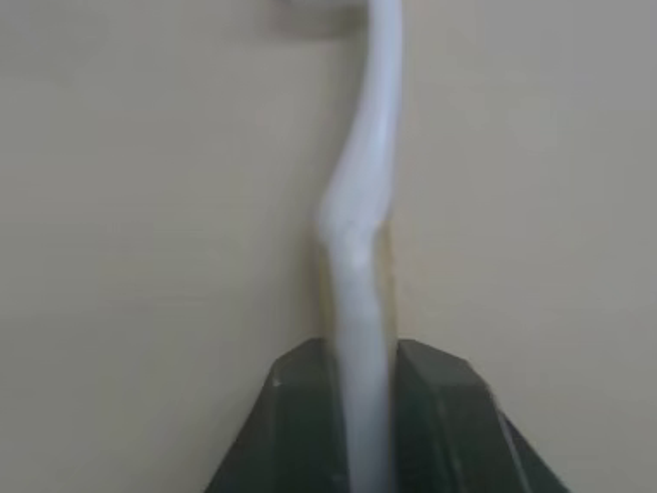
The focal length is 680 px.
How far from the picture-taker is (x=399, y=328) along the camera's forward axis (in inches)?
3.77

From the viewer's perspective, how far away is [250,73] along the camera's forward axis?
0.11 metres

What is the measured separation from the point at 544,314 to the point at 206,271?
1.94 inches

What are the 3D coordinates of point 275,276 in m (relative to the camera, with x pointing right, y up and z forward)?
(-0.008, -0.004, 0.098)

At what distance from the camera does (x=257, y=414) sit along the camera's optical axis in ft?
0.23

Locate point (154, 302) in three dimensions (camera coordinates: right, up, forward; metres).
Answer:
(-0.025, -0.008, 0.097)

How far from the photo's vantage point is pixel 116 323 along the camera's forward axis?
3.80 inches

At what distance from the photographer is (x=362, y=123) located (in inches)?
4.01

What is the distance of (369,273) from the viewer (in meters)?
0.09

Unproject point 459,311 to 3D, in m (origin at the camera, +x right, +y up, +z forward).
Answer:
(0.019, -0.009, 0.097)

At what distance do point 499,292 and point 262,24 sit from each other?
0.06m

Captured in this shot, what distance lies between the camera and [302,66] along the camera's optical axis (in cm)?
11.2

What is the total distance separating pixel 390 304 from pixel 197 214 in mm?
32

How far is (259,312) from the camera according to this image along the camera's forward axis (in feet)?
0.32

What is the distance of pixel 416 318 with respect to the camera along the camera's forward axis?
96 mm
